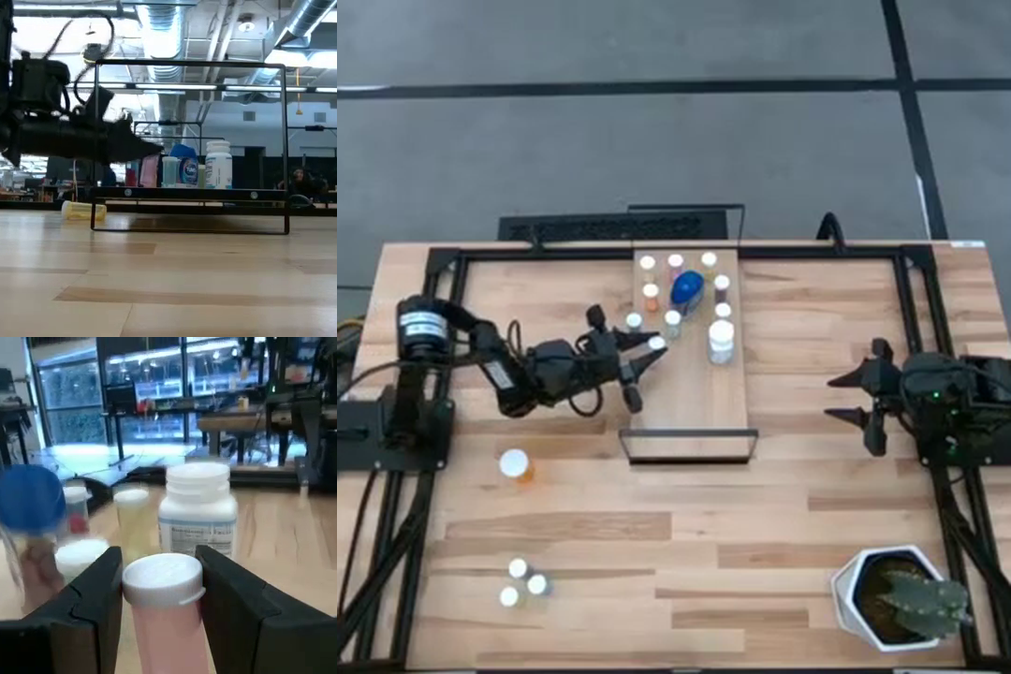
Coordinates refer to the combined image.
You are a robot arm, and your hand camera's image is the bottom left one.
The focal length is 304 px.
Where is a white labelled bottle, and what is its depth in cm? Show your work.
Location: (198, 510)
Edge pixels: (159, 505), (237, 509)
Apparent span = √((237 - 159)² + (509 - 505)²) = 78 px
Actual span ≈ 4.8 cm
Depth = focal length · actual span / apparent span = 304 · 4.8 / 78 = 18.7 cm
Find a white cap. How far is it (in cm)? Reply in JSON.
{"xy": [164, 582], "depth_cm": 9.4}
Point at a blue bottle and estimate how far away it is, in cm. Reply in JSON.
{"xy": [28, 501], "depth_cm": 16.1}
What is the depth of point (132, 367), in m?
3.788
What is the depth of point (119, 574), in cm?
9.2
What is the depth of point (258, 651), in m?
0.062
